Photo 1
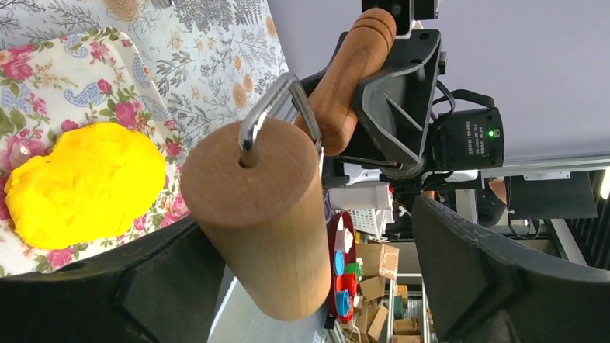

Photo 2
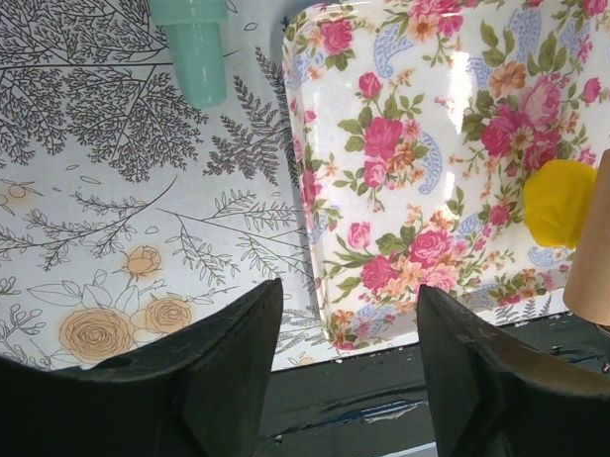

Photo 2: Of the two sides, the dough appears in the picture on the right.
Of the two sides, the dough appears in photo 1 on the left.
